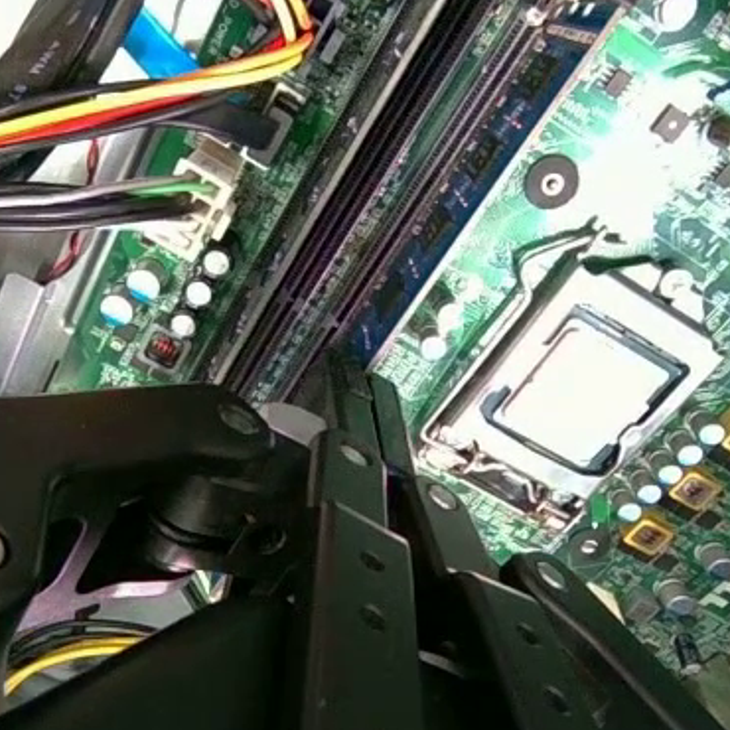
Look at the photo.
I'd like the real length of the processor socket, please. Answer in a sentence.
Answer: In the real world, the longest dimension of the processor socket is about 7.0 centimeters.
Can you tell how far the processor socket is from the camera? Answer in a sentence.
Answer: The distance between the camera and the processor socket comes out to 19.1 centimeters.
